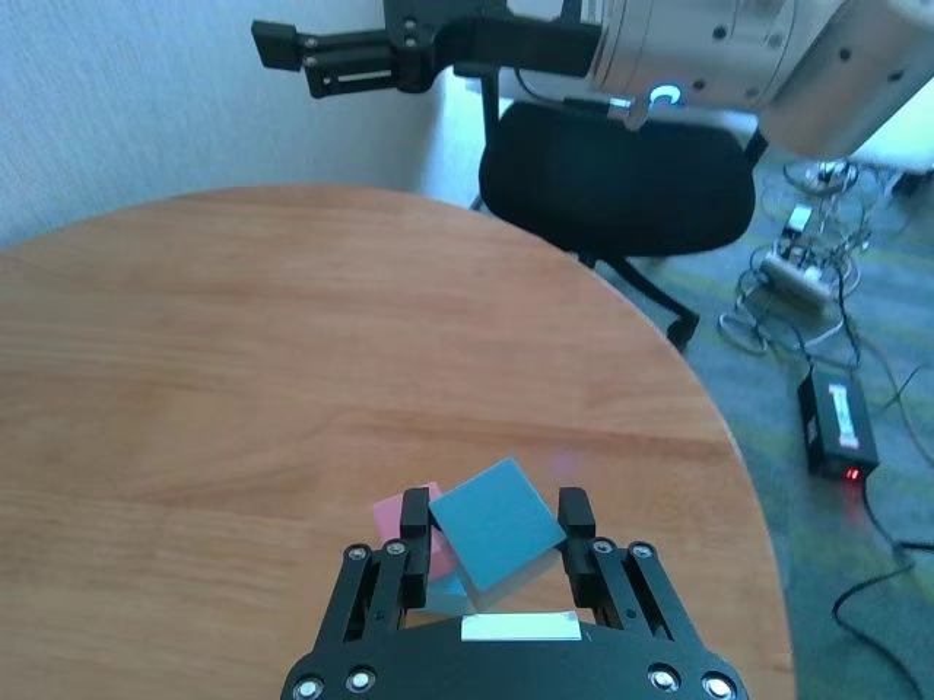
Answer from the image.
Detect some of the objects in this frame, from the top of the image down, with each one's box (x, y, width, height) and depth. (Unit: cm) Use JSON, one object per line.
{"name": "black office chair", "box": [477, 73, 291, 277], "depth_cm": 108.7}
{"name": "white power strip", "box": [760, 252, 73, 59], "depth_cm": 148.0}
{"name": "black power adapter", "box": [798, 368, 81, 113], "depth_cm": 116.0}

